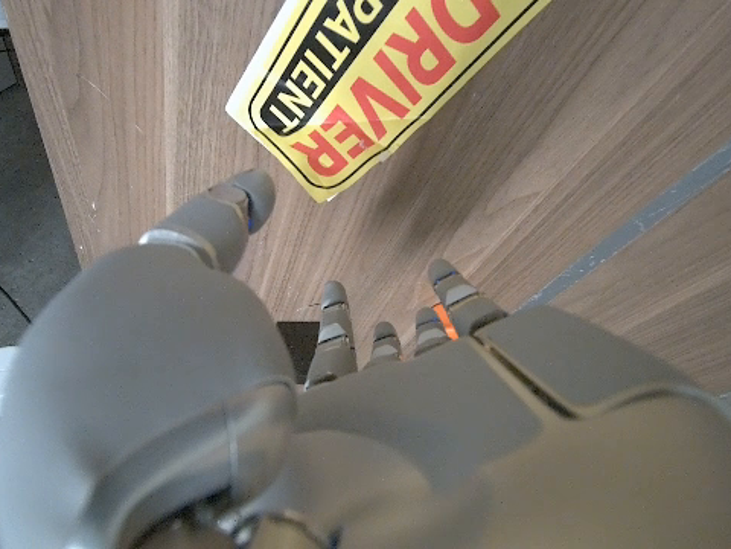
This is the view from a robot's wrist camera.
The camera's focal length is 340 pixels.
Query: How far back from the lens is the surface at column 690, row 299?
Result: 328mm
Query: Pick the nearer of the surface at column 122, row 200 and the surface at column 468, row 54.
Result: The surface at column 468, row 54
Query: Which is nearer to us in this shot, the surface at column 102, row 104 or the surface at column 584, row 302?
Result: The surface at column 102, row 104
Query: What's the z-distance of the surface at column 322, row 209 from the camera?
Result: 290mm
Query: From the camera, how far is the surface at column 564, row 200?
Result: 270mm
